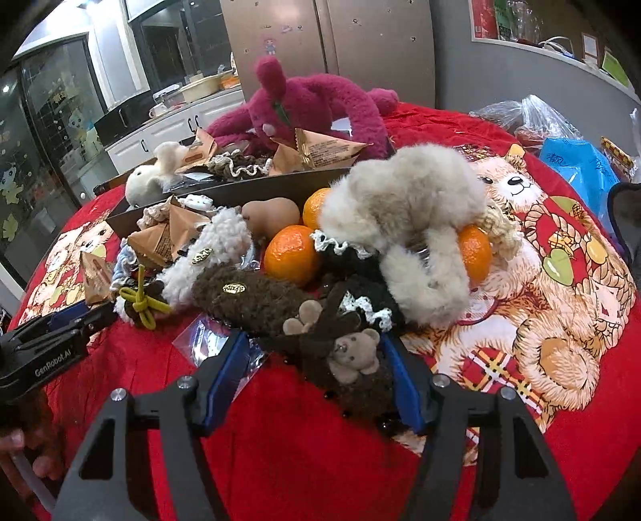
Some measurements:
Distance from the small bear charm at (354, 352) to the magenta plush rabbit at (312, 103)? Tell me briefly.

About 237mm, straight-line.

Which is the more faraway one, the magenta plush rabbit at (312, 103) or the small bear charm at (354, 352)? Answer in a sentence.

I think the magenta plush rabbit.

Would you say the surface at (130, 325) is behind the surface at (489, 256), depth-wise, from the camera's view?

Yes

Would you say the surface at (121, 256) lies more than 230mm from where the camera is?

No

closer to camera: the surface at (458, 141) or the surface at (205, 110)? Answer in a sentence.

The closer one is the surface at (458, 141).

For the surface at (273, 111) and the surface at (434, 97), which is farther from the camera? Tell me briefly.

Probably the surface at (434, 97).

How far would I have to move to get from the surface at (205, 110) to the surface at (458, 141) in a straight line? Tell me briefly.

Straight line: 1582mm.

